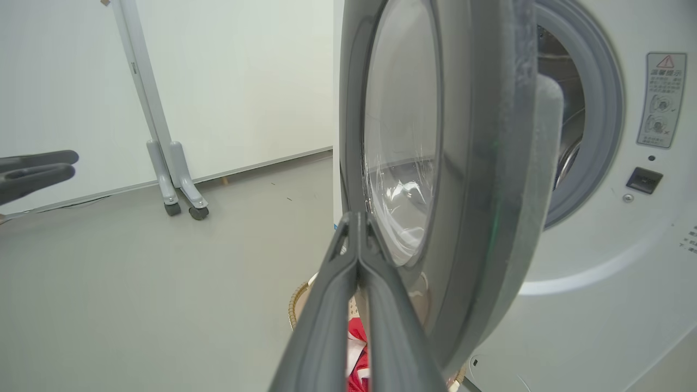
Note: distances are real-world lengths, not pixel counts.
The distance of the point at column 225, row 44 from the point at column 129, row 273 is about 32.3 inches.
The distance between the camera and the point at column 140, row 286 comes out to 30.1 inches.
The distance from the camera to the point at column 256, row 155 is 43.8 inches.
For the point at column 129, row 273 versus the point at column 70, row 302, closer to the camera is the point at column 70, row 302.
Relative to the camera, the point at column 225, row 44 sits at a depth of 35.7 inches.
